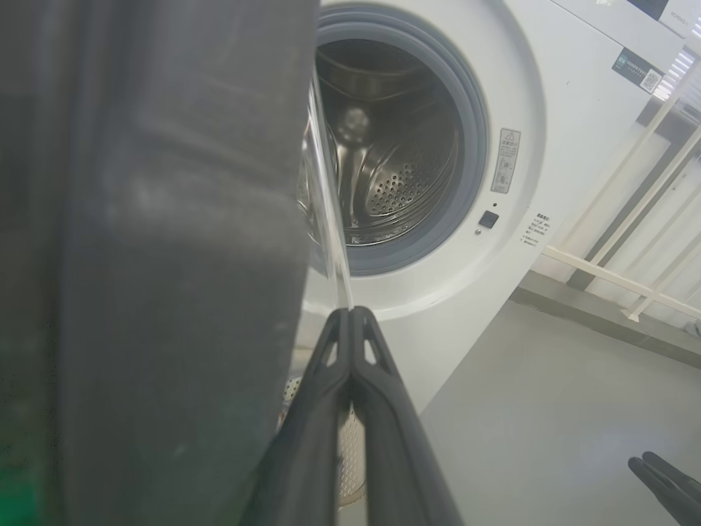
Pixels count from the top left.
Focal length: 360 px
Range to pixel <619, 443>? (in centimeters)
Answer:
Pixel <619, 443> has a depth from the camera of 81.8 cm.
Compared with pixel <445, 446>, is pixel <574, 325> farther from the camera?
Answer:
Yep.
depth of pixel <664, 393>
(in centimeters)
Answer:
The estimated depth of pixel <664, 393> from the camera is 104.0 cm.
Depth estimate for pixel <661, 347>, please. (in centimeters)
Answer:
The scene depth at pixel <661, 347> is 120.9 cm.
Any idea how far pixel <600, 472> is from pixel <619, 443>? (in centimeters)
Answer:
The Euclidean distance from pixel <600, 472> to pixel <619, 443> measures 13.2 cm.
How far back from pixel <600, 472> is pixel <527, 387> along the optical axis? (in centimeters)
Answer:
How much farther pixel <527, 387> is than pixel <600, 472> from the camera: 13.0 cm.
